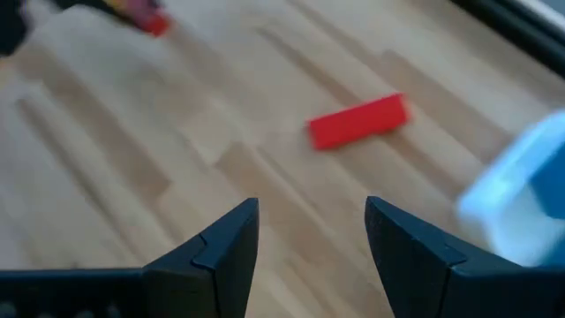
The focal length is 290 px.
Does the red block seen at (372, 118) lie on the left-hand or right-hand side of the gripper? Answer: right
What forward distance along the approach axis separates the fingertips from the red block seen at (372, 118)? Answer: ~6.4 in
